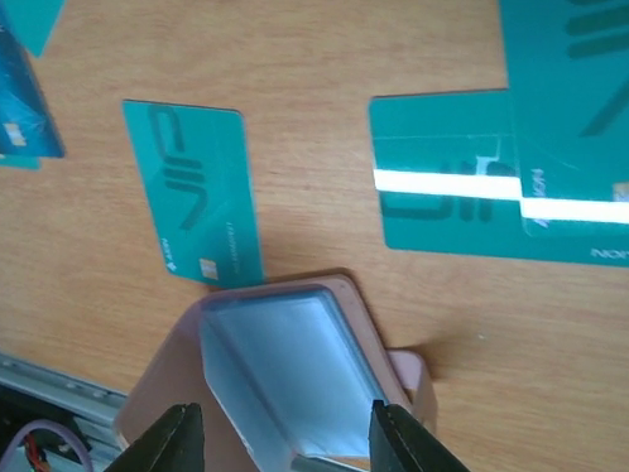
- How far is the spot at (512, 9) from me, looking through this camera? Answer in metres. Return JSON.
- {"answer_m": 0.123}
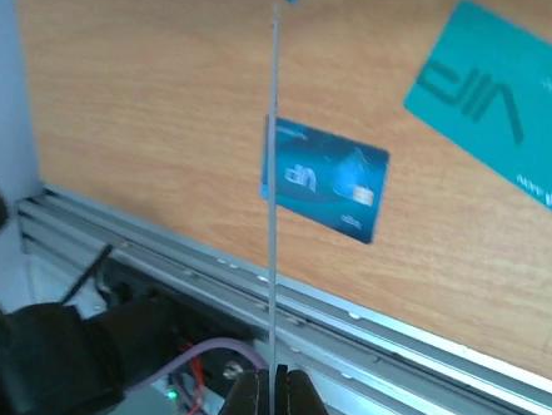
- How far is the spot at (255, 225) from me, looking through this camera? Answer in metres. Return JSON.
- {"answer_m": 0.331}
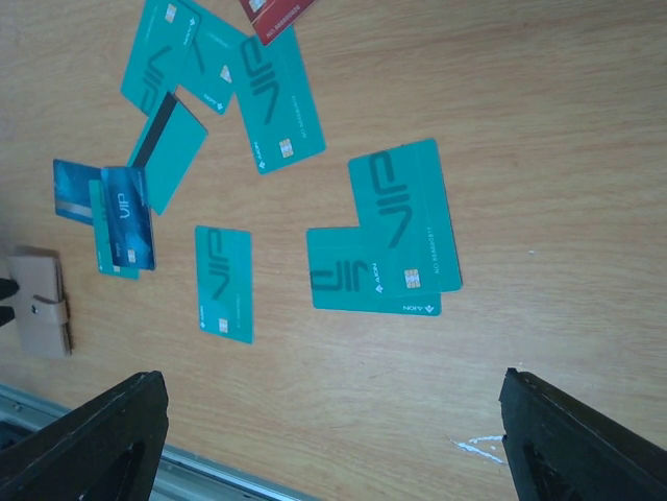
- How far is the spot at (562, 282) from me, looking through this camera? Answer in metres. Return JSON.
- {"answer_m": 0.205}
